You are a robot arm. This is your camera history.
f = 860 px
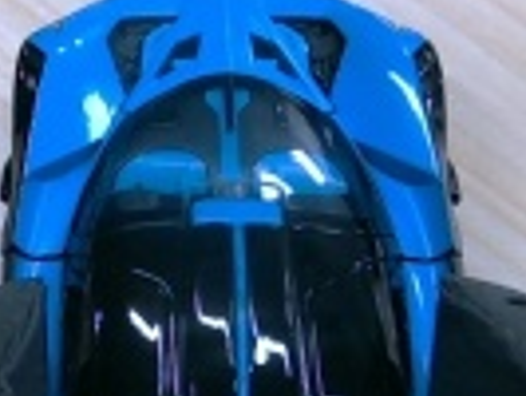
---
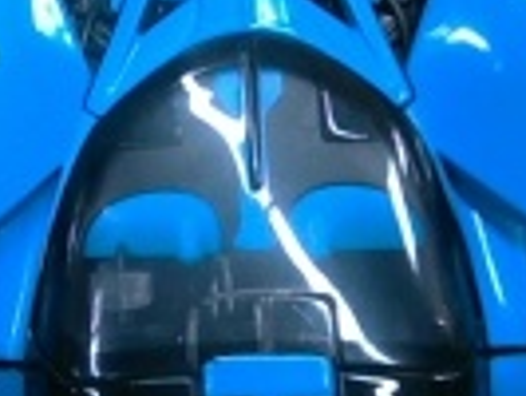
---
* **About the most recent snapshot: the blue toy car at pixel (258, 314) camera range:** 70 millimetres
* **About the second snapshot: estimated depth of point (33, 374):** 72 millimetres
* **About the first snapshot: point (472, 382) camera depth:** 85 millimetres
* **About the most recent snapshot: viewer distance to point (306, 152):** 75 millimetres
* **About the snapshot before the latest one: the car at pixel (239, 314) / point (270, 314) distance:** 4 millimetres
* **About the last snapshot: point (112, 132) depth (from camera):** 75 millimetres
